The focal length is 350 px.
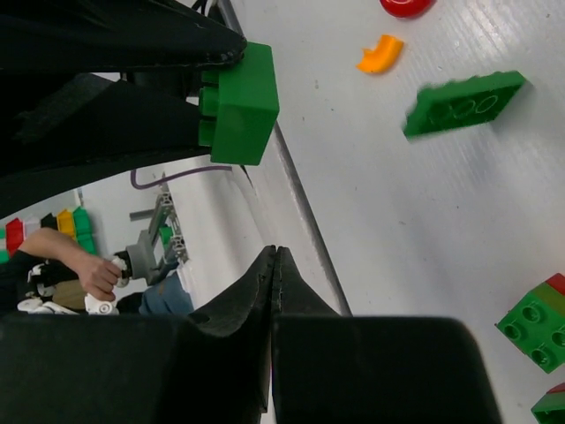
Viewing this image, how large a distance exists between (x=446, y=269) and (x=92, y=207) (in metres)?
2.212

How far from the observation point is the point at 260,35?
422 millimetres

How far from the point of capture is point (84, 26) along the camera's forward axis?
0.098 metres

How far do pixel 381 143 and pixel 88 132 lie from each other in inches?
8.95

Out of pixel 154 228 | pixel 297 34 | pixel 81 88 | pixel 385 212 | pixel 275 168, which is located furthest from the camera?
pixel 154 228

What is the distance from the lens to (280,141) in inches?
16.71

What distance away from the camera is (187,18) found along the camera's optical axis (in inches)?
4.43

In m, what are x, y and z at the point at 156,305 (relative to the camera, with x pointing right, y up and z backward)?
(-0.387, -0.276, -1.007)

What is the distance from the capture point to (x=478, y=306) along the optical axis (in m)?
0.245

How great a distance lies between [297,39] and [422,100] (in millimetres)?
232

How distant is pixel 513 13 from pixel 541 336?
0.589 ft

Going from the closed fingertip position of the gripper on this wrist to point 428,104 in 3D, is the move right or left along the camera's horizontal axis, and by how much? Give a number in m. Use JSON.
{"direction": "right", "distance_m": 0.075}

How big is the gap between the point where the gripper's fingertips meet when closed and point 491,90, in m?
0.146

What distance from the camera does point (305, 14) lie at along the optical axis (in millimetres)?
347

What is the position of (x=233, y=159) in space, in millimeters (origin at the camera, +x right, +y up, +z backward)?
(-20, 18, -126)

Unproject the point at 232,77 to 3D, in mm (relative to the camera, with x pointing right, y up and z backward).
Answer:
(-18, 43, -111)

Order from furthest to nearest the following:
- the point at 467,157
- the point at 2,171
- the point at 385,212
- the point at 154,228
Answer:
the point at 154,228, the point at 385,212, the point at 467,157, the point at 2,171

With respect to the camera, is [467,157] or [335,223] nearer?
[467,157]

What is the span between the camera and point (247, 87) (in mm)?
111

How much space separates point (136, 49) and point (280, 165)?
1.073ft

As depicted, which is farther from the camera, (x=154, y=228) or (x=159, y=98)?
(x=154, y=228)

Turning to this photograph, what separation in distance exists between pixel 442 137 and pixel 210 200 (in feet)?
1.630

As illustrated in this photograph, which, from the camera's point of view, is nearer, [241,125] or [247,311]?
[247,311]

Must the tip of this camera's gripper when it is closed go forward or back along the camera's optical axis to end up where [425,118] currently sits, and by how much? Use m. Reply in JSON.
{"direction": "forward", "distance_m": 0.032}

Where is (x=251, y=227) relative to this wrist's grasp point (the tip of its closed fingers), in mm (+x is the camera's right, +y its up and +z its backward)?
(-55, -9, -398)

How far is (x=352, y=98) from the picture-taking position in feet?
1.027

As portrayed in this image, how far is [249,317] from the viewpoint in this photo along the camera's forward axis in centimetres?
7.4
